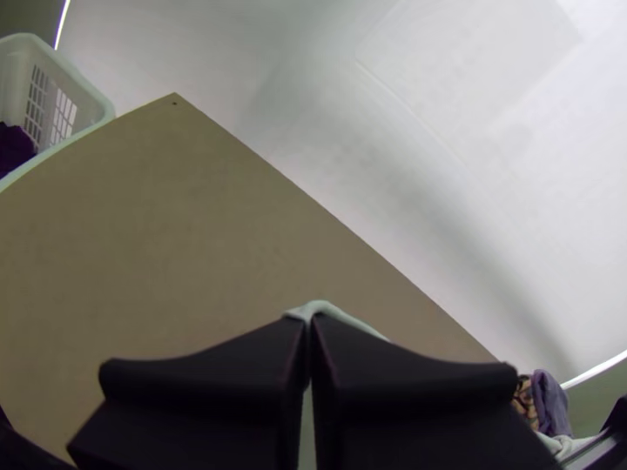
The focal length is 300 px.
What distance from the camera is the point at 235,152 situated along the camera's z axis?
421 mm

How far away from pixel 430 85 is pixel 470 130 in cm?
9.2

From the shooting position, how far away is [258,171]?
0.429 meters

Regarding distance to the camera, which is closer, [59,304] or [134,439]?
[134,439]

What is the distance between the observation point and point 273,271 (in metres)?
0.345

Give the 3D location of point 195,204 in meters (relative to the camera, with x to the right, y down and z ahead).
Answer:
(-0.136, -0.036, 0.328)

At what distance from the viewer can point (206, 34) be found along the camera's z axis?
37.4 centimetres

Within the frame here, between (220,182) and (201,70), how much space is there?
217mm

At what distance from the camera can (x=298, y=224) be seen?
41.7 cm

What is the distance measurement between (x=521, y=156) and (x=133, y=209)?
21.29 inches

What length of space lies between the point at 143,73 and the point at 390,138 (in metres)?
0.453

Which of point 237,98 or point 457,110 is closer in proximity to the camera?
point 457,110

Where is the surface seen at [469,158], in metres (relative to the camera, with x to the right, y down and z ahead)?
(0.245, -0.120, 0.415)

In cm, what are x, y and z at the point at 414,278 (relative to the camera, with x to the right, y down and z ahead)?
(20.6, 8.7, 58.3)

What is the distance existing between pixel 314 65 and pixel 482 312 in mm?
617

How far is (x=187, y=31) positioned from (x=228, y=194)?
0.966 ft

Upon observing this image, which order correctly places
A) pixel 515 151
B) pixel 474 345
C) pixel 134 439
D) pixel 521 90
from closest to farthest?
pixel 134 439
pixel 521 90
pixel 515 151
pixel 474 345

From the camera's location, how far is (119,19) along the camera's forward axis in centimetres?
36.0

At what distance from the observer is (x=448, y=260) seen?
1.773 ft

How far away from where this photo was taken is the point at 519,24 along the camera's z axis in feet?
0.860

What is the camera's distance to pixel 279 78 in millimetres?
407

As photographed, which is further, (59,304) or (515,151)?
(515,151)

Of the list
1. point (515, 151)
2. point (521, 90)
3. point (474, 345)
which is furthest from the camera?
point (474, 345)
